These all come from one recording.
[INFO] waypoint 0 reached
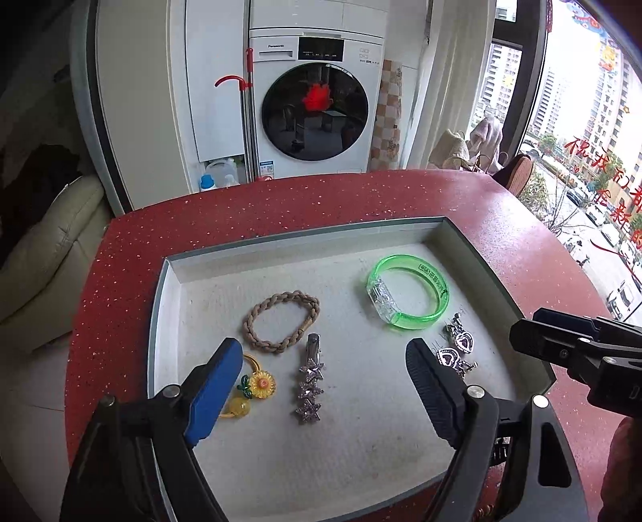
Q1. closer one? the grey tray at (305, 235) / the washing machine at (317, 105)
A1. the grey tray

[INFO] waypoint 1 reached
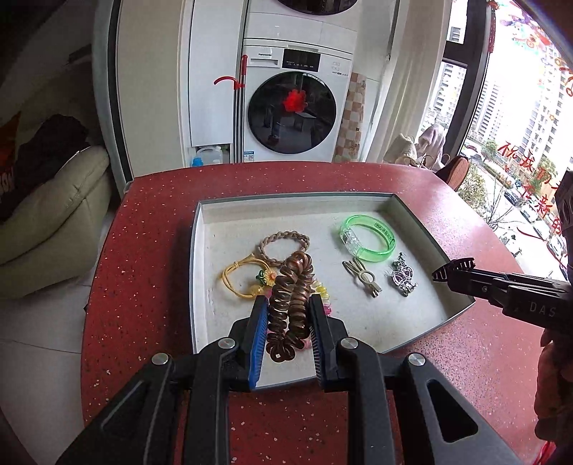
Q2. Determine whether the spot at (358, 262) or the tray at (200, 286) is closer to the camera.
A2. the tray at (200, 286)

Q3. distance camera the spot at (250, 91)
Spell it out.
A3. eighty-nine centimetres

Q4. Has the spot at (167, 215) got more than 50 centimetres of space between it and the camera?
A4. no

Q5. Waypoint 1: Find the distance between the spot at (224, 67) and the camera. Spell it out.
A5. seventy-eight centimetres

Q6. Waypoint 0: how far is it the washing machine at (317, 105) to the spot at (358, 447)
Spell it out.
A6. one hundred sixteen centimetres

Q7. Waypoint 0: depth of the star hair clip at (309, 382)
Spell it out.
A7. sixteen centimetres

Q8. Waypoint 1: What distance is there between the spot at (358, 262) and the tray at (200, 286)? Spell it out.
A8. seventeen centimetres

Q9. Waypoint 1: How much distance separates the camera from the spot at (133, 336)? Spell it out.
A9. sixteen centimetres

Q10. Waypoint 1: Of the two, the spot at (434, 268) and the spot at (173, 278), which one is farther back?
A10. the spot at (434, 268)

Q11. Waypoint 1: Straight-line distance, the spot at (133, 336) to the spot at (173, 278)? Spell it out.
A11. eight centimetres

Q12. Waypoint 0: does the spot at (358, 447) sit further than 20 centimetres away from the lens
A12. no

